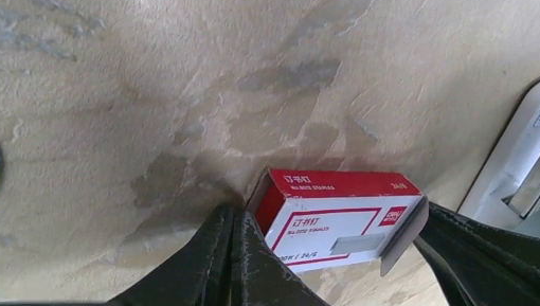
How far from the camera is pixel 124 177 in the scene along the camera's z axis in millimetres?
120

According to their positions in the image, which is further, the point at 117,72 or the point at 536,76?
the point at 536,76

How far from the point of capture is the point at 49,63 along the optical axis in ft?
0.300

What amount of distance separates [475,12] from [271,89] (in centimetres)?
7.5

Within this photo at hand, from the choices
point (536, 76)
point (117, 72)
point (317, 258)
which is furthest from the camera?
point (536, 76)

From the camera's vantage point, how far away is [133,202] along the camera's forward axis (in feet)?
0.418

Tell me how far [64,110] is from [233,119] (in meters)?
0.044

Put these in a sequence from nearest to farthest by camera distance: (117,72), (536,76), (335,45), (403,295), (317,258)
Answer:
(117,72) → (335,45) → (317,258) → (536,76) → (403,295)

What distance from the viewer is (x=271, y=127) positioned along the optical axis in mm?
135

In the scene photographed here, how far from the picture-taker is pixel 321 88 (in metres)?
0.135

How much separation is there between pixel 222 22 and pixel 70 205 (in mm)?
62

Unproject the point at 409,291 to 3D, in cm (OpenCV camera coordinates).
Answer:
(8.7, 8.6, 28.7)

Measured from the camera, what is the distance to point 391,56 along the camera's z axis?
0.140 m

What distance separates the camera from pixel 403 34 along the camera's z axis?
13.7 cm

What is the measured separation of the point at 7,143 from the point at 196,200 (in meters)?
0.057

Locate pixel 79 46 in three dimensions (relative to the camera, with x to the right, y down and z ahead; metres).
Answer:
(-0.039, -0.022, 0.092)

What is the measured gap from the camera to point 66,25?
0.290 ft

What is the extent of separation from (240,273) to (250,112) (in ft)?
0.168

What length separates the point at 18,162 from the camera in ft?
0.336

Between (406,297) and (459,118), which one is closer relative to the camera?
(459,118)

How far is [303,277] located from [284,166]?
0.078 meters

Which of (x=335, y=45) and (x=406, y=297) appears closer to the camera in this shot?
(x=335, y=45)

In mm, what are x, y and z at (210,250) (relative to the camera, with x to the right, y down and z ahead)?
(-14, 22, 103)
